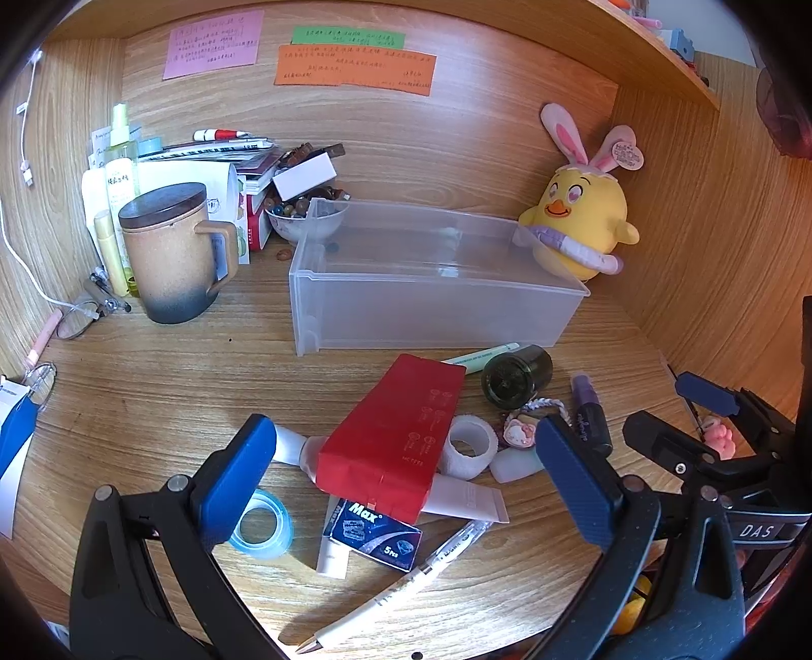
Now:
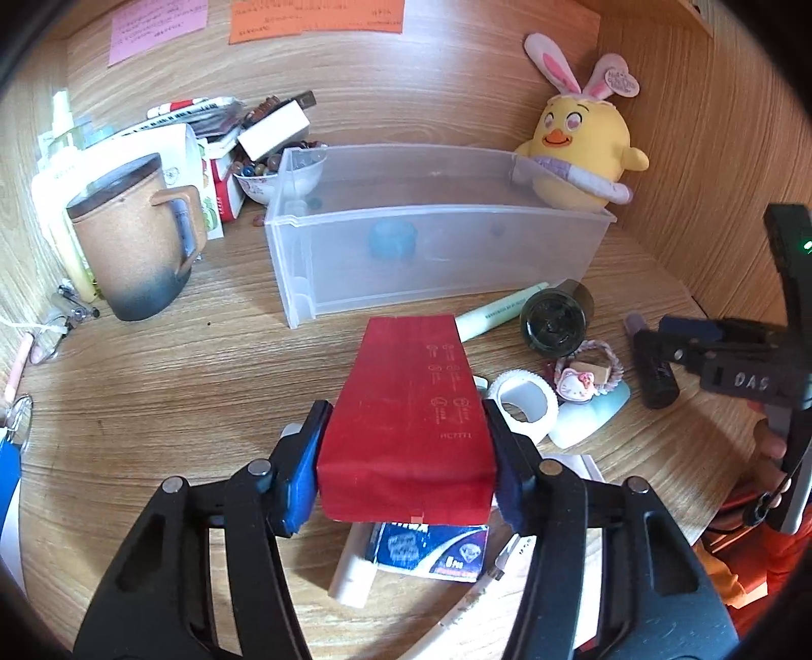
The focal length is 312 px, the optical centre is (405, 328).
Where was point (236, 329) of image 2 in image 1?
[253, 349]
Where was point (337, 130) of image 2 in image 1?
[361, 181]
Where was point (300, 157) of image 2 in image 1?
[324, 206]
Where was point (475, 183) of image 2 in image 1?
[475, 247]
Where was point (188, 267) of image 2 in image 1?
[217, 288]
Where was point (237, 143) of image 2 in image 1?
[271, 182]
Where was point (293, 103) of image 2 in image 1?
[324, 154]
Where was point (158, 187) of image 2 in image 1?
[201, 217]
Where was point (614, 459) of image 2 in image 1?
[548, 500]
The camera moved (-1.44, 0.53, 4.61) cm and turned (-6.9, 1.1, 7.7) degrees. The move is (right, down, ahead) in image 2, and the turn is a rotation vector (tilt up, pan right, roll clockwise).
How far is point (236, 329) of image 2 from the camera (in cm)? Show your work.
Same point in image 1: (253, 349)
Lens distortion: too large to triangulate
Depth ≈ 19.1 cm
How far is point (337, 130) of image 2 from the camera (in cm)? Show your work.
Same point in image 1: (361, 181)
Lens distortion: too large to triangulate
Depth ≈ 33.3 cm
